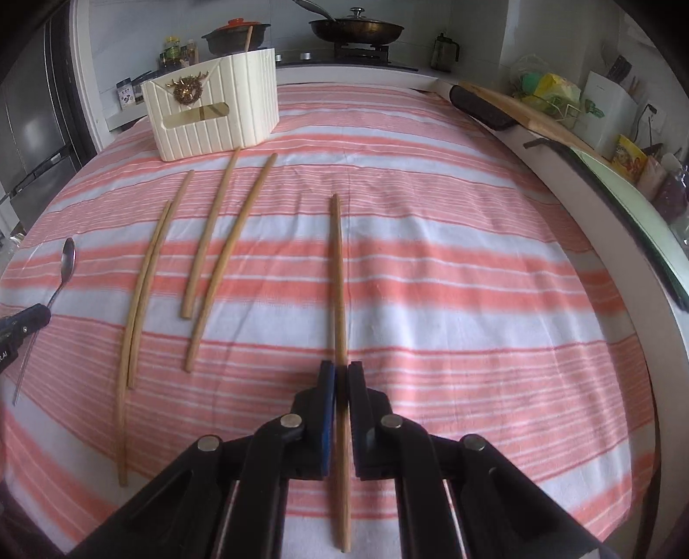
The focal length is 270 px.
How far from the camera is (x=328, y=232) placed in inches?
7.44

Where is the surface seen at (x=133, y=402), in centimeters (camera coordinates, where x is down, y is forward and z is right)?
(6.6, 10.2, -11.8)

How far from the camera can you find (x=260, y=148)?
0.28m

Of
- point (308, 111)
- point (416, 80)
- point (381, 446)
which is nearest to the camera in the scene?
point (381, 446)

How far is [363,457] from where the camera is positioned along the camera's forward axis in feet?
0.21

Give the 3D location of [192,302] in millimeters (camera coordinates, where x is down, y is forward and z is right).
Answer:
(13, 145, -94)

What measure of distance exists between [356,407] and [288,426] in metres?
0.03

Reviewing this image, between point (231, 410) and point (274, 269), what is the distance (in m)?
0.09

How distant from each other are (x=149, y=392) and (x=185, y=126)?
0.990ft

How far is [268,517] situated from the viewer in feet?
0.12

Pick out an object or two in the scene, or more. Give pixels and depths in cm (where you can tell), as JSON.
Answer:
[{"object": "single wooden chopstick", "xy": [337, 267], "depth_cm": 16.9}, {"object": "pan", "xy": [354, 28]}]

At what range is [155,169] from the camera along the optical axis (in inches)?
10.62

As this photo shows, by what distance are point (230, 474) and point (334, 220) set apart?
0.17 m

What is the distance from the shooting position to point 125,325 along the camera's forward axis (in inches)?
5.19

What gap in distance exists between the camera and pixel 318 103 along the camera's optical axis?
0.42 meters

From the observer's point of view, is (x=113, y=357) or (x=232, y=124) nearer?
(x=113, y=357)

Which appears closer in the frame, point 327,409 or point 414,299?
point 327,409

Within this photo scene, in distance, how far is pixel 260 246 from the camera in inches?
7.04
